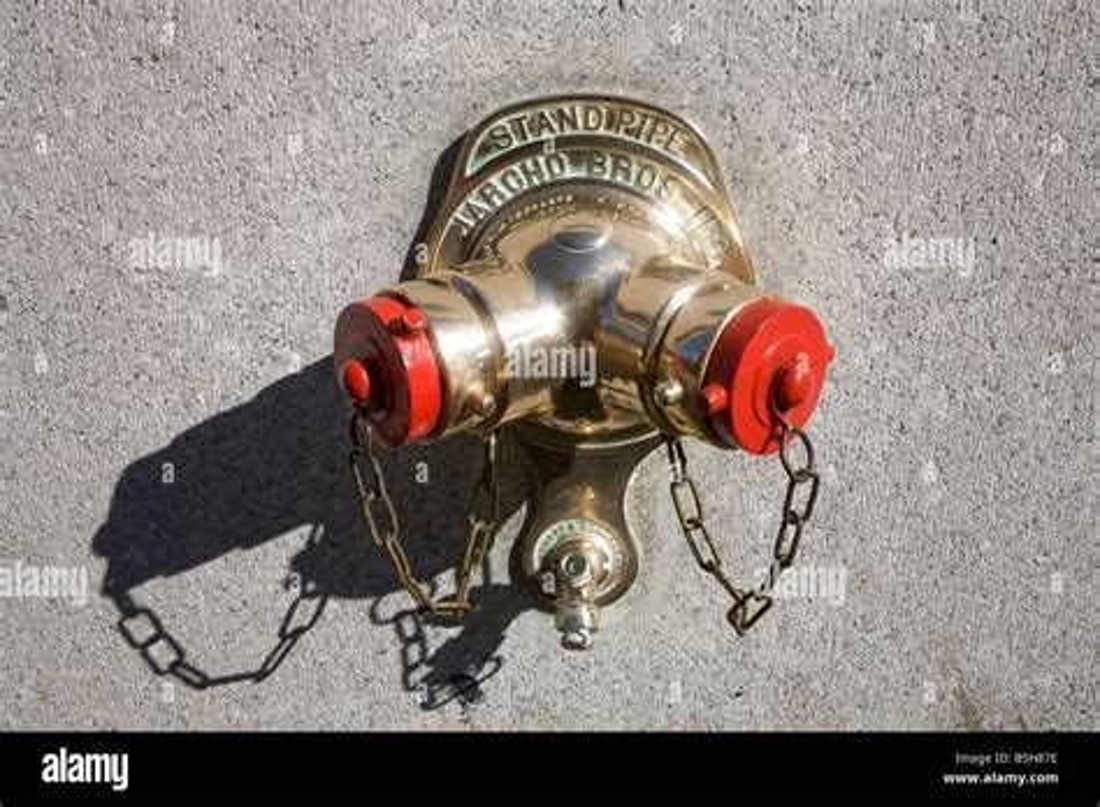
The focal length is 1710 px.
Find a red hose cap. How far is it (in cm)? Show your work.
Pixel: (766, 372)
Edge pixels: (736, 444), (794, 307)
Apparent size = √((794 − 736)² + (444 − 307)²) = 149 px
Physical size ≈ 9.2 cm
Depth = focal length × physical size ÷ apparent size = 1710 × 9.2 ÷ 149 = 105.6 cm
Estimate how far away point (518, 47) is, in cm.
122.2
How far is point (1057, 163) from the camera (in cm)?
121.7
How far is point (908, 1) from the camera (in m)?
1.20
